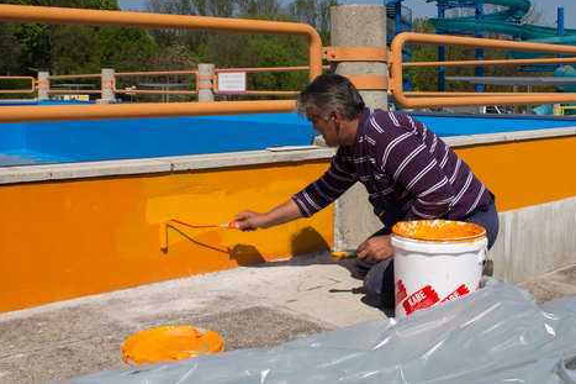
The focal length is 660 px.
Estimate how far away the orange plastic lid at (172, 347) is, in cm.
253.7
